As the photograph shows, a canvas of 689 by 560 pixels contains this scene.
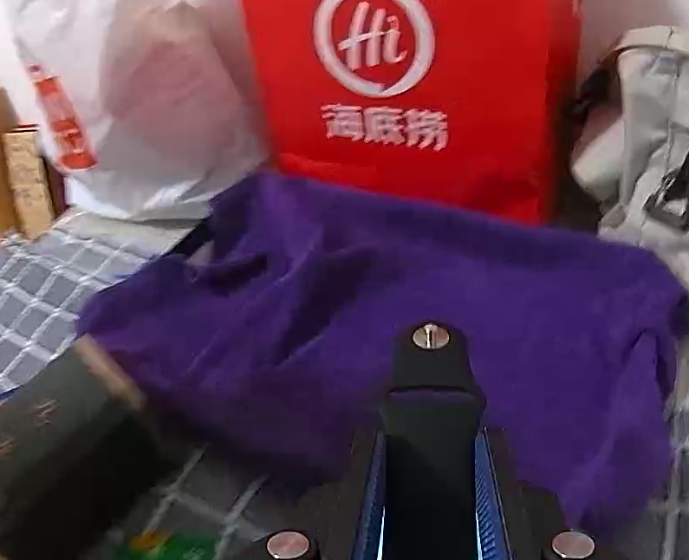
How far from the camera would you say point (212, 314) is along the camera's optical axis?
36.2 centimetres

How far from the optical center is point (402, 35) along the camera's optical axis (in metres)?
0.314

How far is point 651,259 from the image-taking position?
29.2 cm

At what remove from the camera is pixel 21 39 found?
1.200 ft

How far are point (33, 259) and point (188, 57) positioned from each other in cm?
25.0

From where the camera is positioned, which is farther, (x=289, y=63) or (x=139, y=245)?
(x=139, y=245)

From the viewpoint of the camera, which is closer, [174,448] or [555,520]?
[555,520]

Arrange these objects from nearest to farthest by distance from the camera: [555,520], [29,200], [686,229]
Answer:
1. [555,520]
2. [686,229]
3. [29,200]

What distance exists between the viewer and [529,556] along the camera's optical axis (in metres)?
0.068

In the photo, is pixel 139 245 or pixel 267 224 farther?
pixel 139 245

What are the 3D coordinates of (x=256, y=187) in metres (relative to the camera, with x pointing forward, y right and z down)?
(0.437, -0.075, -0.076)

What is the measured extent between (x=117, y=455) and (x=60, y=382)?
0.054m

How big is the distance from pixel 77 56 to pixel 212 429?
0.298 meters

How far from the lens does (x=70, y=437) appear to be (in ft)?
0.764

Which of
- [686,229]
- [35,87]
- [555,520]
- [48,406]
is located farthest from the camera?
[35,87]

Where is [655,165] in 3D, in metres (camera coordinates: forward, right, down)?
(0.291, 0.193, -0.076)

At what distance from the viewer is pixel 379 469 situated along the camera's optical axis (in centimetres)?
10.1

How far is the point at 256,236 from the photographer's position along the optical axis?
412mm

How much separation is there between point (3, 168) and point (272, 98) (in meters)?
0.743

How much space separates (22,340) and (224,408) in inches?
9.35

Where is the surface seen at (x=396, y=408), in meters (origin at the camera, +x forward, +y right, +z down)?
(0.125, 0.012, 0.031)

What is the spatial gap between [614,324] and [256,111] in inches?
13.69

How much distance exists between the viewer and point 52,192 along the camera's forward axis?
815 mm
